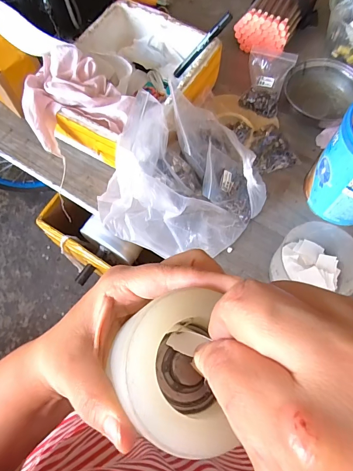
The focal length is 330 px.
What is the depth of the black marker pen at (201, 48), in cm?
59.6
